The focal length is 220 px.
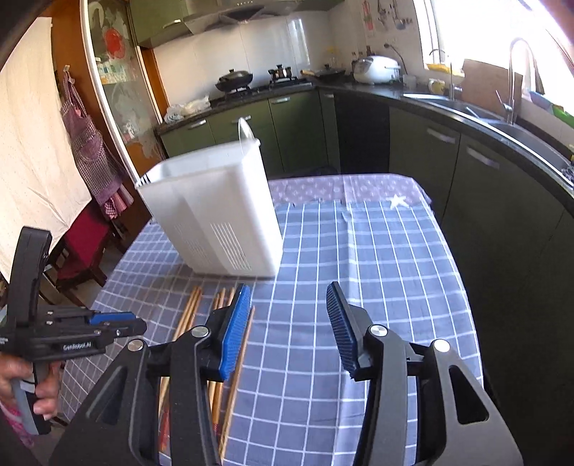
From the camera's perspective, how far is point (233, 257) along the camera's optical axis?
25.5 cm

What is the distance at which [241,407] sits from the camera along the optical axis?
0.16 meters

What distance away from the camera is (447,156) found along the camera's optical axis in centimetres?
55.4

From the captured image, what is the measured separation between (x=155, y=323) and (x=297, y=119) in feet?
5.53

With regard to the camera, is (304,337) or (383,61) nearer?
(304,337)

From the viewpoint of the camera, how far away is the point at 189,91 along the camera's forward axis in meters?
1.60

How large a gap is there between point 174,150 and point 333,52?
1732mm

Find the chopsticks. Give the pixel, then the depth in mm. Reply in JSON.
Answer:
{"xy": [190, 312], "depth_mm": 253}

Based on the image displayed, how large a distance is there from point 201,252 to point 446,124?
0.76m

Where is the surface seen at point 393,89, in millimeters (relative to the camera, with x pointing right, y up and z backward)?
(582, 791, -891)

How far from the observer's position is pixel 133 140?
1.03 meters

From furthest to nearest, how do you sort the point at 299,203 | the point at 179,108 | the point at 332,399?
the point at 179,108 > the point at 299,203 > the point at 332,399

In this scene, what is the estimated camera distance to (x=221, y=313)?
0.09m

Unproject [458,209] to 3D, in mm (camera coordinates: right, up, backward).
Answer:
(594, 93, -582)

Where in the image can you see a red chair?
[83,244]

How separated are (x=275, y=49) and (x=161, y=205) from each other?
2.15 meters

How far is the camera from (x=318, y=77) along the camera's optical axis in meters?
1.47

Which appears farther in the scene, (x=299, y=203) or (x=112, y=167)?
(x=112, y=167)

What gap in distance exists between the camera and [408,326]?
0.623ft

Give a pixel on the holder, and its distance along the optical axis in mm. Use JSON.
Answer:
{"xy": [215, 215], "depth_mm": 209}
